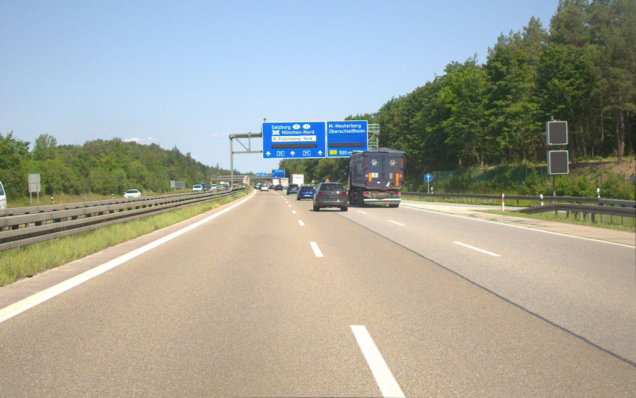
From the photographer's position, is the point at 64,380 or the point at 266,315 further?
the point at 266,315

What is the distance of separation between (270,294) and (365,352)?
5311mm

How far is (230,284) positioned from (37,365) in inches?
291

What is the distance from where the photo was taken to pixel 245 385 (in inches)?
336

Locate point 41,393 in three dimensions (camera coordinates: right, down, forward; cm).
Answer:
(-197, 141, 815)

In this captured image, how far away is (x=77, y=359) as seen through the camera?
9.68 metres

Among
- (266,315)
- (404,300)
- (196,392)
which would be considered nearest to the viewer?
(196,392)

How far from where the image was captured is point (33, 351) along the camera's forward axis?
10134 mm

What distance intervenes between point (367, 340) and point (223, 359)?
1752 millimetres

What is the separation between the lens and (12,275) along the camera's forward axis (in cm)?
1652

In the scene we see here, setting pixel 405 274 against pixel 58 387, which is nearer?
pixel 58 387

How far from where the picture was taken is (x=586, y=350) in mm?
10280

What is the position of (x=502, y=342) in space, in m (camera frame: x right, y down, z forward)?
(1.78, 1.40, 10.84)

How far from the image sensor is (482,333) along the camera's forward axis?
11482 millimetres

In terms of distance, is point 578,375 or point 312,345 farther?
point 312,345

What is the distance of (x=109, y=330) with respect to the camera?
455 inches

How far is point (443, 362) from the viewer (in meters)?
9.63

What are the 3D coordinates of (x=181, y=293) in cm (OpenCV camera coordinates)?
(-180, 132, 1525)

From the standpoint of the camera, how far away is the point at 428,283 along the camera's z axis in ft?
56.2

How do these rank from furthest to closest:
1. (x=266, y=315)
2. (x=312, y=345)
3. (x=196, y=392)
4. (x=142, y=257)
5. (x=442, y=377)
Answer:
(x=142, y=257)
(x=266, y=315)
(x=312, y=345)
(x=442, y=377)
(x=196, y=392)

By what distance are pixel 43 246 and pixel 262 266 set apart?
4.14 m

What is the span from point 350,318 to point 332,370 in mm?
3475

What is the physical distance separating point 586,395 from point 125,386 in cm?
339
